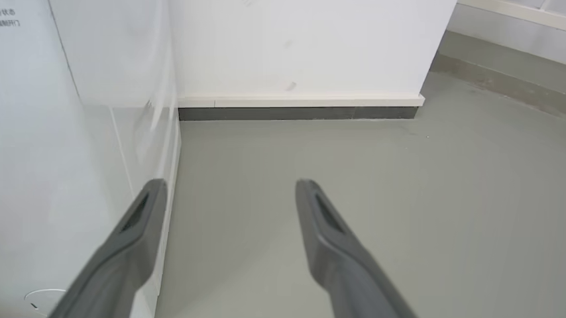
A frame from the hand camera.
I need the depth offset of the spot at (210, 48) relative to the spot at (136, 270), please. Reply in plain English.
73.4 centimeters behind.

Which is more close to camera, the spot at (62, 180) or the spot at (278, 183)? Reply in plain English.
The closer one is the spot at (62, 180).

How much is the distance from the spot at (368, 63) to the spot at (62, 180)? Reply in plain English.
~80.4 centimeters

Depth-wise, the spot at (199, 0) or the spot at (368, 63): which comes first? Reply in plain English.
I'd say the spot at (199, 0).

camera to the spot at (287, 15) distance pls
Reply in plain English.
About 79.3 centimeters.

